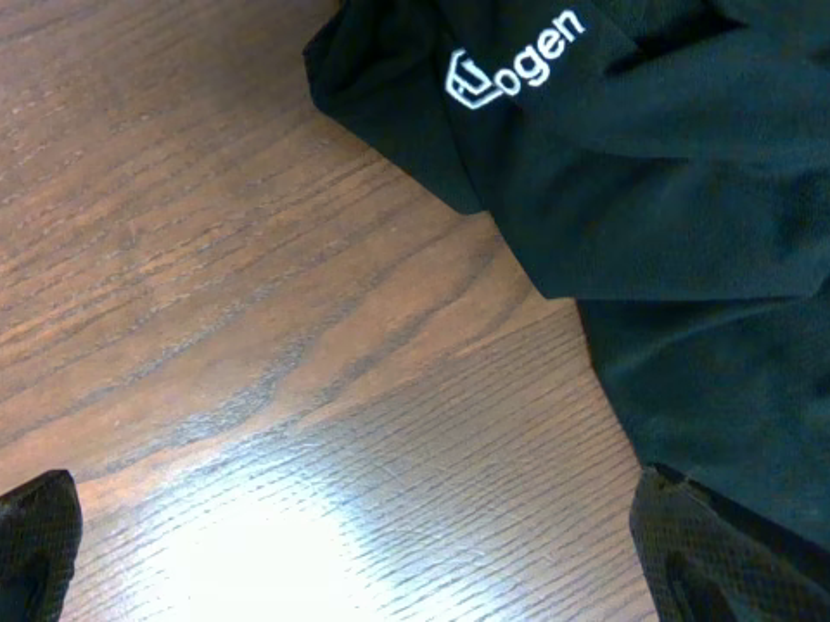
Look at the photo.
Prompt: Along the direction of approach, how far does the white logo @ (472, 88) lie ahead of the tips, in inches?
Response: 5.6

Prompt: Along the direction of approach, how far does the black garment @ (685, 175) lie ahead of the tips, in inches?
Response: 5.4

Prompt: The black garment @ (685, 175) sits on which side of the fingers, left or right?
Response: right

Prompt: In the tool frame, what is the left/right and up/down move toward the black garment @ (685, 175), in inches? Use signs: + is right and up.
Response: (4.8, 1.2)

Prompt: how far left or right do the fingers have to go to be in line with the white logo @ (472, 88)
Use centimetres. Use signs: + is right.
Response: 4.3

